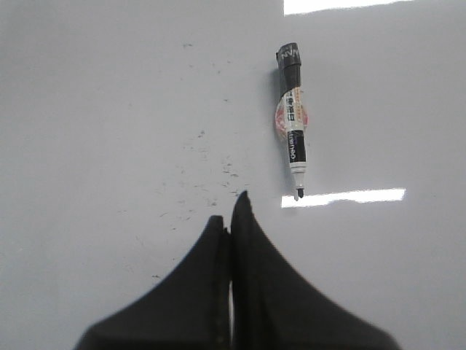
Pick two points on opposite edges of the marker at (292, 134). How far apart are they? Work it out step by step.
Actual size: about 13.6 cm
Opposite edges: (283, 45), (299, 197)
Apparent size = sqrt((299 - 283)^2 + (197 - 45)^2) = 153 px
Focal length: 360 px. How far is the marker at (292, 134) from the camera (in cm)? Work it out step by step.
Depth = focal length * actual size / apparent size = 360 * 13.6 / 153 = 32.0 cm
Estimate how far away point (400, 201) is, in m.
0.319
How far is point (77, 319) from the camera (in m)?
0.319
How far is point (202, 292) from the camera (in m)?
0.073
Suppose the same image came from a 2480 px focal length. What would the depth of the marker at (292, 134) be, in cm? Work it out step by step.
Depth = focal length * actual size / apparent size = 2480 * 13.6 / 153 = 220.4 cm
